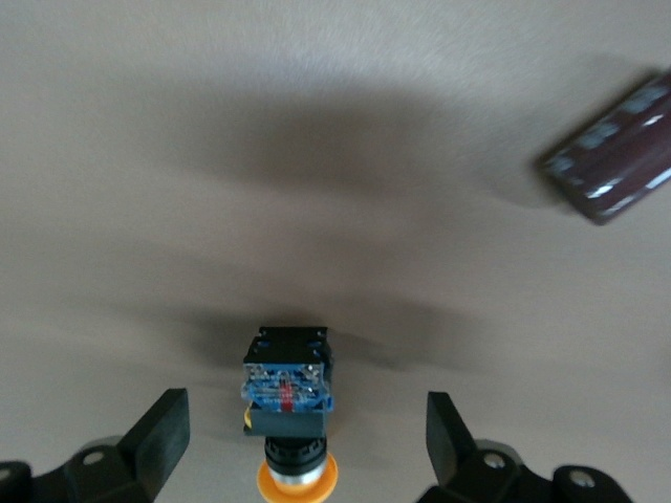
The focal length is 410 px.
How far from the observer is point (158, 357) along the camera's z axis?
0.199 meters

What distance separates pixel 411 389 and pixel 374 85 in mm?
139

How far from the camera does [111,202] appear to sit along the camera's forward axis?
0.170m

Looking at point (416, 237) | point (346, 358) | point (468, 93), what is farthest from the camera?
point (346, 358)

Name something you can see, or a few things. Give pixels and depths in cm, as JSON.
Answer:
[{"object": "yellow button", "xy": [290, 402], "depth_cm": 17.1}, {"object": "dark maroon cylinder", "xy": [614, 146], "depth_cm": 13.0}]

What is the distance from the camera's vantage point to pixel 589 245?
16.5cm

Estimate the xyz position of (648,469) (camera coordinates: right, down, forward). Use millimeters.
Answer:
(159, 111, 206)

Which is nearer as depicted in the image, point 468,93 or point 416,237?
point 468,93

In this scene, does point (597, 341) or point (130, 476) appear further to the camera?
point (597, 341)

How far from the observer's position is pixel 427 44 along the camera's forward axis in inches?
5.58

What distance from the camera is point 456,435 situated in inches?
4.64

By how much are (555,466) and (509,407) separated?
0.159ft

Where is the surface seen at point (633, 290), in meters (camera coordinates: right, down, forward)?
(0.126, 0.016, 0.171)

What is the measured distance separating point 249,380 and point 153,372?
6.5 cm

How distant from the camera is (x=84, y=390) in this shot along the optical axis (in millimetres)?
209

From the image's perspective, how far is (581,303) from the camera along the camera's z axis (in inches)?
6.87

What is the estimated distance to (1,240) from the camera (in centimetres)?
18.0

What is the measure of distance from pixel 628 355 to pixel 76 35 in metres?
0.263
